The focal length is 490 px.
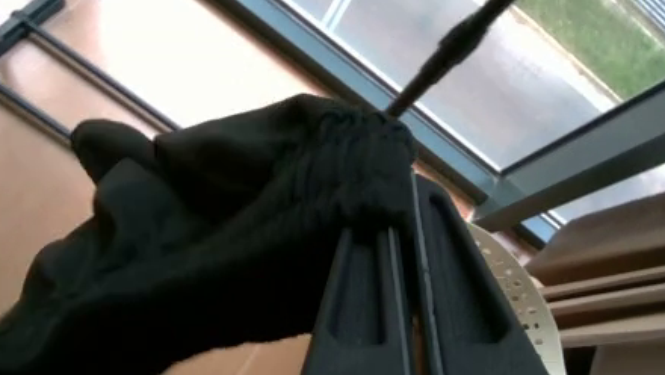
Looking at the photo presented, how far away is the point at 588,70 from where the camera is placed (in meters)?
1.10

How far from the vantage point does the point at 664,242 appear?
3.240 feet

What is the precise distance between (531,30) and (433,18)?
9.64 inches

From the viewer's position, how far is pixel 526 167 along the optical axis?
132.0cm

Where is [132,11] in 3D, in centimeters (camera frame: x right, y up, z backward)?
(-52.2, 46.0, -133.2)

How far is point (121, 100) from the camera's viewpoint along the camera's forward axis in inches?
48.58

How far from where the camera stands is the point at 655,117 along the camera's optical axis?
947 mm

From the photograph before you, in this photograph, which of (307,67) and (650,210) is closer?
(650,210)

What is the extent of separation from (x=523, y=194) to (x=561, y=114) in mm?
225

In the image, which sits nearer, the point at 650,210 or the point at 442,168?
the point at 650,210

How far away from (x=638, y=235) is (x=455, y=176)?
0.57 meters

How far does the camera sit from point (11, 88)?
1.14 meters

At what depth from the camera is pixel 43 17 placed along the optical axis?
1.22m

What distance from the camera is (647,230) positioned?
1.02m

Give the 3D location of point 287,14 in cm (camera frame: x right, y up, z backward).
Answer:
(-12.7, 50.3, -146.1)

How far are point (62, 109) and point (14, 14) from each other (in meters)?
0.24

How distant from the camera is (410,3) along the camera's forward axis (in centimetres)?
123.1

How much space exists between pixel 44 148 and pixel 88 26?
0.34 m

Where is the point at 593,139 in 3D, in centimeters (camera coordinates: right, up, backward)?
(60.3, 11.0, -109.8)

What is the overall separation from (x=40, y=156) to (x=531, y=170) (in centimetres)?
119.4
